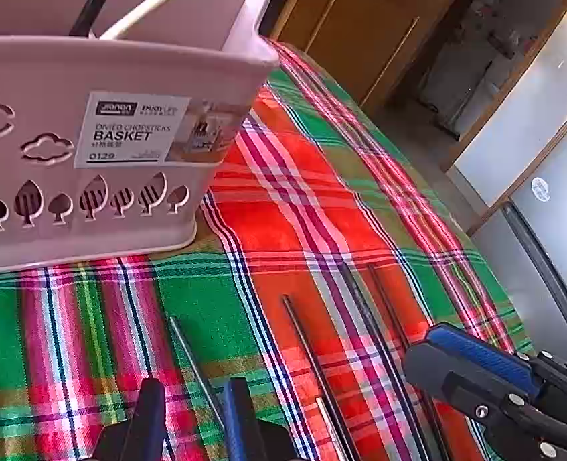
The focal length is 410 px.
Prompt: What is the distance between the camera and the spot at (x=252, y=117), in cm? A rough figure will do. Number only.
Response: 35

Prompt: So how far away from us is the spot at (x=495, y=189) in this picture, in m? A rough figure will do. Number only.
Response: 2.58

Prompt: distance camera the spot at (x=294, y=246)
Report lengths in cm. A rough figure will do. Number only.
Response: 25

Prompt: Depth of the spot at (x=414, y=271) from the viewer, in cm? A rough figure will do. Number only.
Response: 30

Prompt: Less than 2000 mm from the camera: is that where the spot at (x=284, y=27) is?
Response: Yep

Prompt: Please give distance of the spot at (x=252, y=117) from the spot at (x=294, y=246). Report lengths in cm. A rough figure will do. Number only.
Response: 15

